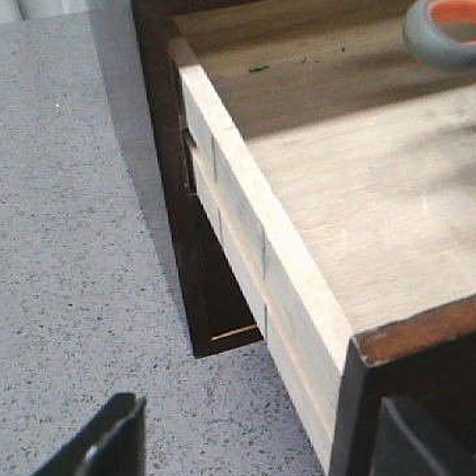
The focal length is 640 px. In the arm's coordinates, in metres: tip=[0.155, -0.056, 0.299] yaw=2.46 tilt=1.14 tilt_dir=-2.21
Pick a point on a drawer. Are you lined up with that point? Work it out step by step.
Drawer: at (425, 260)
Going straight down, the gripper lands: below the picture
Gap right in the picture ≈ 0.060 m
Gap up in the picture ≈ 0.122 m
Picture right, in the arm's axes = (cos(yaw), sin(yaw)) = (cos(2.46), sin(2.46)) = (-0.777, 0.630)
Picture up, in the arm's axes = (-sin(yaw), cos(yaw)) = (-0.630, -0.777)
Move = gap right × picture right + gap up × picture up = 0.060 × (-0.777, 0.630) + 0.122 × (-0.630, -0.777) = (-0.123, -0.057) m
Goal = tip + move = (0.155, -0.056) + (-0.123, -0.057) = (0.032, -0.113) m
Distance to move = √((-0.123)² + (-0.057)²) = 0.136 m
Lined up (within 0.02 m)? 0.136 ≥ 0.02, so no
